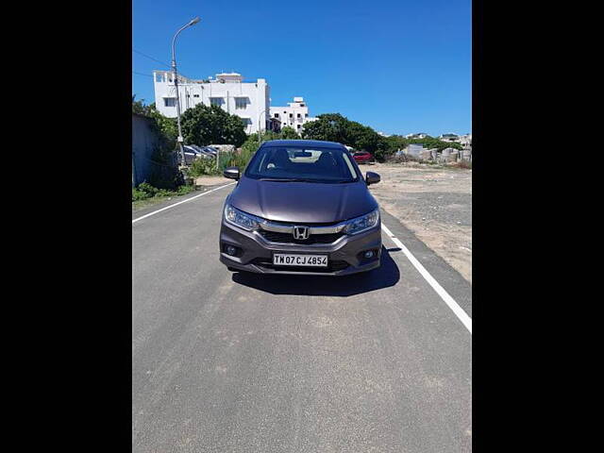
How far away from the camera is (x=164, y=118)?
51.2ft

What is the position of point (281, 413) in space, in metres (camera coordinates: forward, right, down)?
(2.13, -0.12, 1.09)

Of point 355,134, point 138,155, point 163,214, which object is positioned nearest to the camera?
point 163,214

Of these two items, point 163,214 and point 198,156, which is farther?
point 198,156

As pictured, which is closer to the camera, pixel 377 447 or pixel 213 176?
pixel 377 447

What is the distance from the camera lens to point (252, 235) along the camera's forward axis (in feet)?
11.7

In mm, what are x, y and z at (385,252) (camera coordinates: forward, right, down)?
(5496, 1255, 390)

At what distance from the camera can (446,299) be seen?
382 centimetres

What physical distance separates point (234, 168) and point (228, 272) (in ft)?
5.45

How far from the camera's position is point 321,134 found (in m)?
49.4

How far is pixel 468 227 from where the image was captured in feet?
25.6

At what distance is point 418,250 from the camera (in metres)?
5.74

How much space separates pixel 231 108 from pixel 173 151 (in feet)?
195

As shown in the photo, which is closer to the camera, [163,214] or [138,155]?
[163,214]

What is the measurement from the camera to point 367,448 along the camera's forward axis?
1.88m

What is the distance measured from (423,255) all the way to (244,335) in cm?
339

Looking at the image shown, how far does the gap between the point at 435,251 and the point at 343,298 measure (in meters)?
2.66

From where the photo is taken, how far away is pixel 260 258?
357 centimetres

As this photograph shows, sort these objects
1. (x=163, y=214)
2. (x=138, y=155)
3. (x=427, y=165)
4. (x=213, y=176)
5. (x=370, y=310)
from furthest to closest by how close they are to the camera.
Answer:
(x=427, y=165), (x=213, y=176), (x=138, y=155), (x=163, y=214), (x=370, y=310)

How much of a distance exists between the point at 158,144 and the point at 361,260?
12.5 meters

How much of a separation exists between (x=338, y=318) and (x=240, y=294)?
1095mm

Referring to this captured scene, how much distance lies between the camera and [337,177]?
181 inches

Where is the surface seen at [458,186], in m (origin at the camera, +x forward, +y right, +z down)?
(17.91, 7.65, -1.96)
